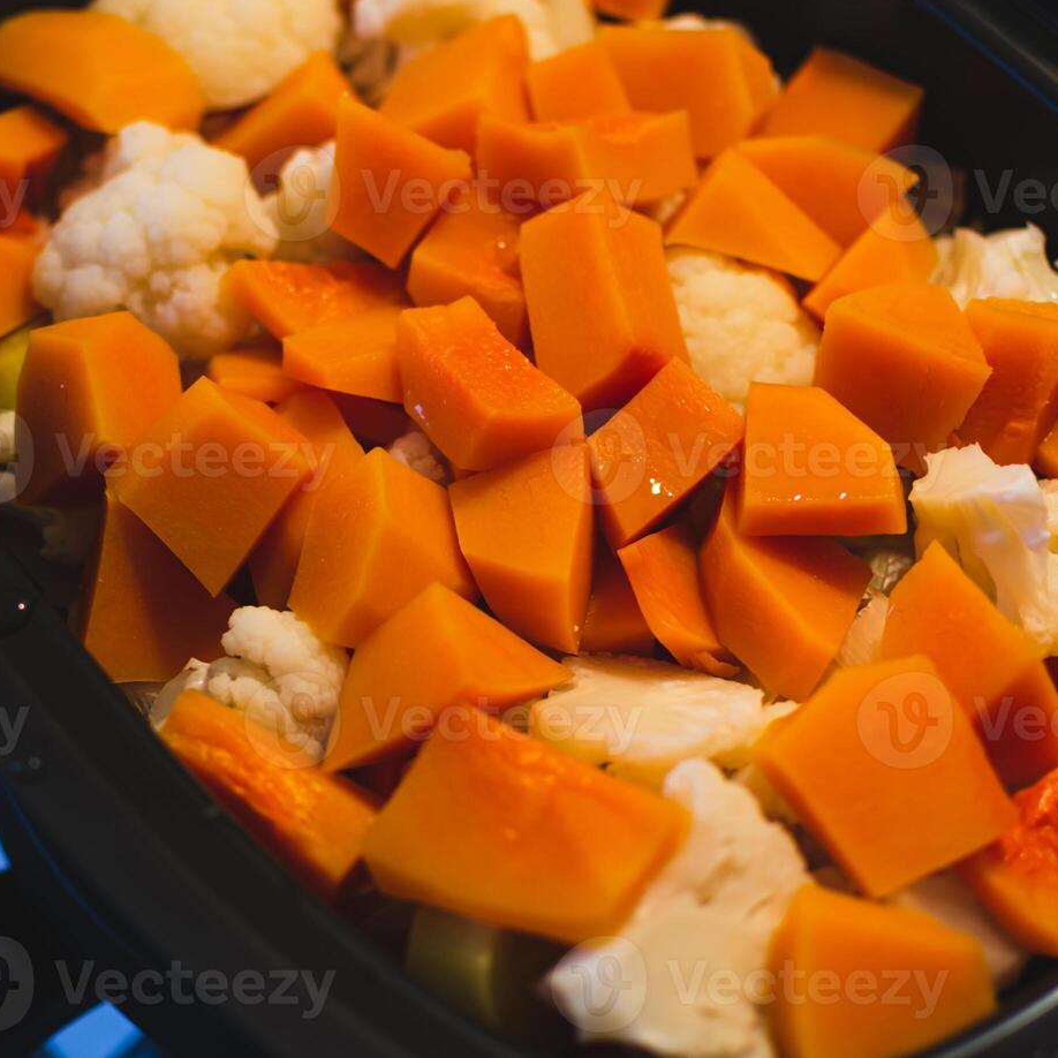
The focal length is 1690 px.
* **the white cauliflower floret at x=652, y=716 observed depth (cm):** 26.0
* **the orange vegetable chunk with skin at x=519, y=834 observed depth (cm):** 23.7
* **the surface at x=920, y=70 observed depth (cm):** 34.5
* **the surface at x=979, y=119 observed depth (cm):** 33.7
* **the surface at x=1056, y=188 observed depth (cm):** 32.4
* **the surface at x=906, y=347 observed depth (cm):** 28.6
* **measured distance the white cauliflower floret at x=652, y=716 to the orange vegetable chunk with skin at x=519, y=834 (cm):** 3.5
